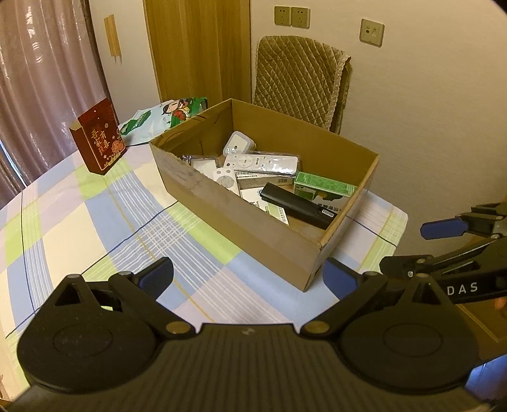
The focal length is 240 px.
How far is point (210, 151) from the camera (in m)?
0.516
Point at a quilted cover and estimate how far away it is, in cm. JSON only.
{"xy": [300, 72], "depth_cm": 81.3}
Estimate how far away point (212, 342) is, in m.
0.054
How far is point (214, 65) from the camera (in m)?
0.875
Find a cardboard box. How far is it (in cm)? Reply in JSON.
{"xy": [294, 251], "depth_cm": 26.5}
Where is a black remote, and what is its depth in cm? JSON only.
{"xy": [296, 206], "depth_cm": 39.7}
